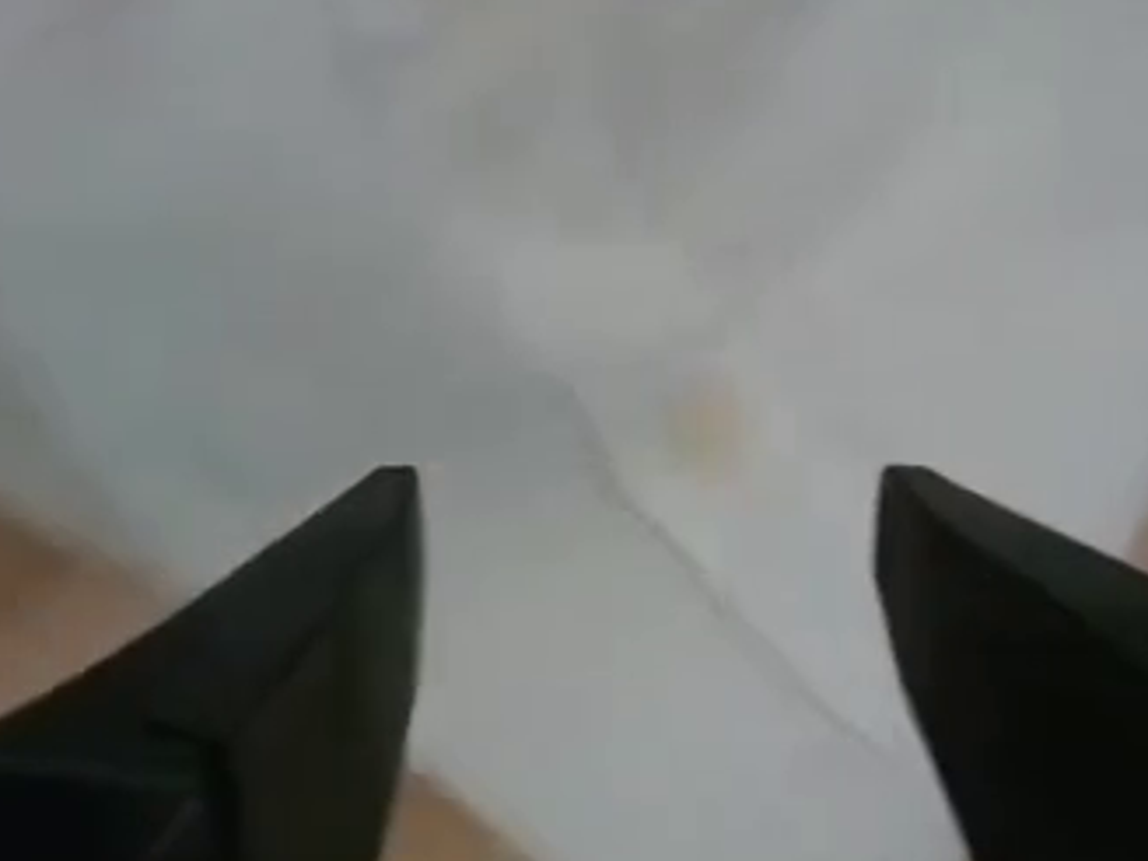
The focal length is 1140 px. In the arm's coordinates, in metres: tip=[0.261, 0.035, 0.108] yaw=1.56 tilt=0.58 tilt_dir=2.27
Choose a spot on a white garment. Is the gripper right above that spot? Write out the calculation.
White garment: at (691, 57)
Going straight down, the gripper lands at: (352, 430)
Gap right in the picture ≈ 0.072 m
Gap up in the picture ≈ 0.077 m
Picture right, in the arm's axes = (cos(yaw), sin(yaw)) = (cos(1.56), sin(1.56)) = (0.011, 1.000)
Picture up, in the arm's axes = (-sin(yaw), cos(yaw)) = (-1.000, 0.011)
Move = gap right × picture right + gap up × picture up = 0.072 × (0.011, 1.000) + 0.077 × (-1.000, 0.011) = (-0.076, 0.073) m
Goal = tip + move = (0.261, 0.035) + (-0.076, 0.073) = (0.185, 0.108) m
Distance to move = √((-0.076)² + 0.073²) = 0.105 m
Lined up (within 0.02 m)? 0.105 ≥ 0.02, so no
